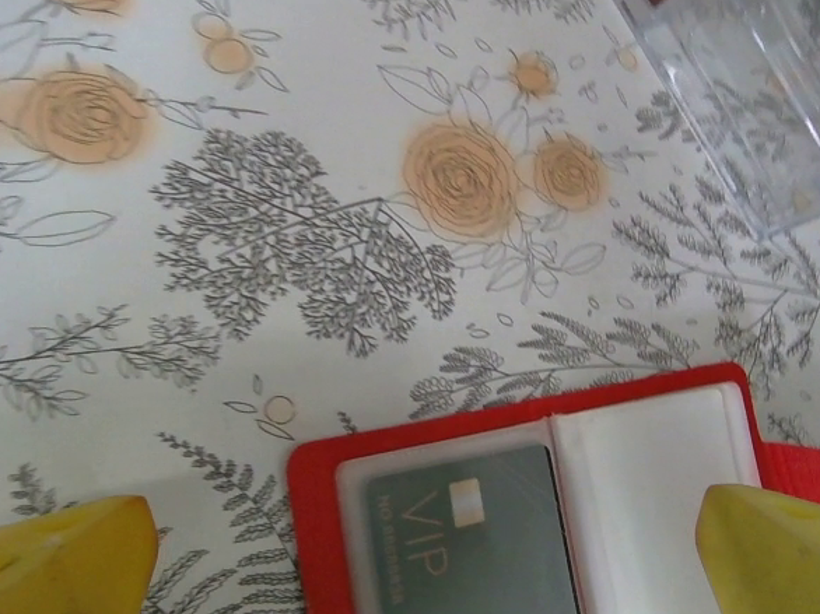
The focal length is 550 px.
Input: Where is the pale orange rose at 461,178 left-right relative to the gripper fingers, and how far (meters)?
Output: My estimate is 0.013 m right.
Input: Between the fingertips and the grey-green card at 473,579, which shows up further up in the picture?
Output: The fingertips are further up in the picture.
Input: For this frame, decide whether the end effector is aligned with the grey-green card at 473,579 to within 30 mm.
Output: No
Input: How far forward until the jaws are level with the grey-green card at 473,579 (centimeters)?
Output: The grey-green card at 473,579 is 2.4 cm ahead.
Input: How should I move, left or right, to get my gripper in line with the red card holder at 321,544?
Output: Pretty sure it's left.
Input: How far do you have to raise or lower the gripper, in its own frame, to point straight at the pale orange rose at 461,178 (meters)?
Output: Move 0.036 m up.
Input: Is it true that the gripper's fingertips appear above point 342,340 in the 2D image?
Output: No.
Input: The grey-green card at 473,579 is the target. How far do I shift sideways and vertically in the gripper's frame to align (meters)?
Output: It's 0.013 m right and 0.046 m down.
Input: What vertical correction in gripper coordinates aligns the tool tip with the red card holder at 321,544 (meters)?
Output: Shift 0.033 m down.
